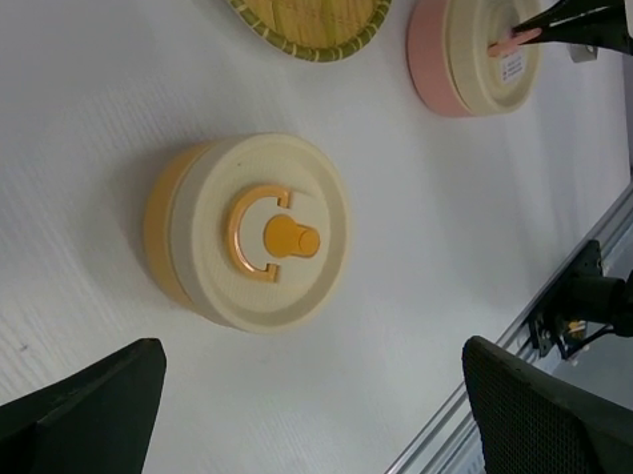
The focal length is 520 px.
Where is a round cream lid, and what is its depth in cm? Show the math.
Pixel: (261, 211)
Edges: (259, 135), (259, 332)
Apparent span = 332 − 135 = 197 px
Actual span ≈ 10.9 cm
Depth = focal length × actual span ÷ apparent span = 520 × 10.9 ÷ 197 = 28.8 cm
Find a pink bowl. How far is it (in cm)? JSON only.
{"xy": [427, 29], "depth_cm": 40.9}
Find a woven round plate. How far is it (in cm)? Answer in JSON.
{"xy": [317, 11], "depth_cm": 35.9}
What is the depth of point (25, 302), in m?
0.275
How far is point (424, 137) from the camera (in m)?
0.470
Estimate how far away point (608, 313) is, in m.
0.645
